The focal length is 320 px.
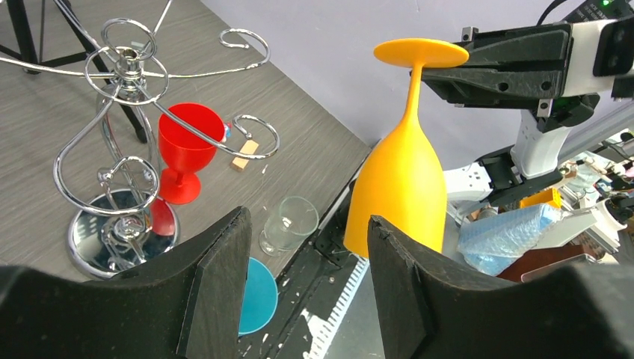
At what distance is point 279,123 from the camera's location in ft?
2.456

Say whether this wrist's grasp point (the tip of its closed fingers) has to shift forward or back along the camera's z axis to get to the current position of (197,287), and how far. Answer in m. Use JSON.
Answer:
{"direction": "back", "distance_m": 0.071}

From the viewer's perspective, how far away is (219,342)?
0.317 feet

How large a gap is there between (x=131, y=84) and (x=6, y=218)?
348 mm

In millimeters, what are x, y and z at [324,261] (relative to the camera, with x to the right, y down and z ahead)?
(13, 153, 609)

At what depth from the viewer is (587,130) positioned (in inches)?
25.01

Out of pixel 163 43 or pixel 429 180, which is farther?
pixel 163 43

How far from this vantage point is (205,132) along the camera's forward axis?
0.482m

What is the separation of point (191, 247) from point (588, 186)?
1422 mm

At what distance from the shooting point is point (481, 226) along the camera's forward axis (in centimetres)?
77.7

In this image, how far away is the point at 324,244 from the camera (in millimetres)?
624

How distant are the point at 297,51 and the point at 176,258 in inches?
32.83

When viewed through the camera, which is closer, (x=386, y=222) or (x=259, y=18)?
(x=386, y=222)

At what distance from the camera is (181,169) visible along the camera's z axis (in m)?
0.463

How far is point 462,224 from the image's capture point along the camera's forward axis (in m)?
0.853

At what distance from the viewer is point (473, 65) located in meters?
0.281

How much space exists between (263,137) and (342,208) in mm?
229

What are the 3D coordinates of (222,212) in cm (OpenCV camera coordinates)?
(-16.8, 5.6, 57.2)

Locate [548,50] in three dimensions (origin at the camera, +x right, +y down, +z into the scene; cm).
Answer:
(19.2, -10.7, 26.4)

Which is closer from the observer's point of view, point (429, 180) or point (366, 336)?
point (429, 180)

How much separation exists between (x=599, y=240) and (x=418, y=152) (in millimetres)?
1289

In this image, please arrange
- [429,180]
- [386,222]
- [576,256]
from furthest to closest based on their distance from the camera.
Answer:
1. [576,256]
2. [429,180]
3. [386,222]

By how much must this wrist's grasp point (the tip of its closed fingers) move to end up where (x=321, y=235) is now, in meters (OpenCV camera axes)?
(0.013, 0.091, 0.482)

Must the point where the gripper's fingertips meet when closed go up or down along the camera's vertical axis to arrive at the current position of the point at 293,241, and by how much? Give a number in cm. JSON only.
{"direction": "down", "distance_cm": 7.9}

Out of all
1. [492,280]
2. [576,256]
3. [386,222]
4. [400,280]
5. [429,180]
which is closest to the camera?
[492,280]

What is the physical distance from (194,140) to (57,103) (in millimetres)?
260

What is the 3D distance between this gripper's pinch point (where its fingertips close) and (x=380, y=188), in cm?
12.0
